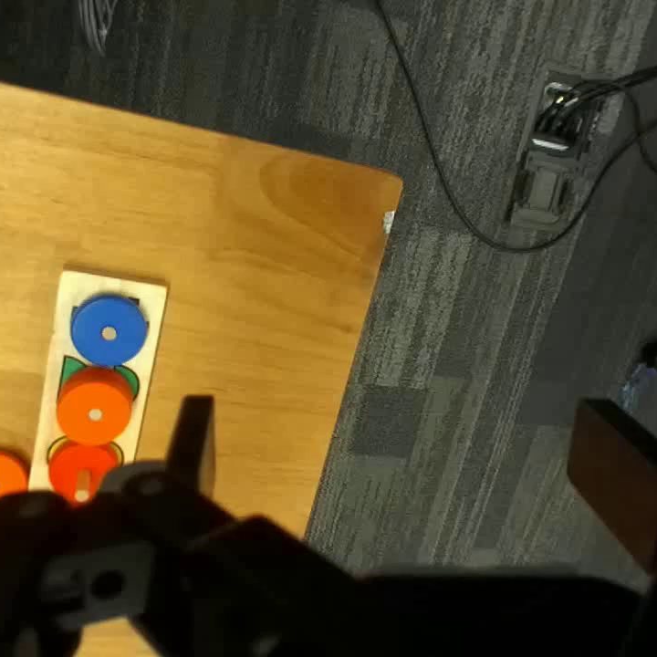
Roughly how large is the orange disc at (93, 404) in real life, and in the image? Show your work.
True size ≈ 4.0 cm
Edges: (89, 444), (98, 367)
Apparent size = √((98 − 89)² + (444 − 367)²) = 78 px
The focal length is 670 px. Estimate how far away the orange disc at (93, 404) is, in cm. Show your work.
Distance from the camera = focal length × true size / apparent size = 670 × 4.0 / 78 = 34.4 cm
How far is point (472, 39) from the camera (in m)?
1.256
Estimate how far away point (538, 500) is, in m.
1.692
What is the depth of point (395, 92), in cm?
125.3
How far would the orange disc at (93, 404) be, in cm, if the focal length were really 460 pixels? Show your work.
Distance from the camera = focal length × true size / apparent size = 460 × 4.0 / 78 = 23.6 cm
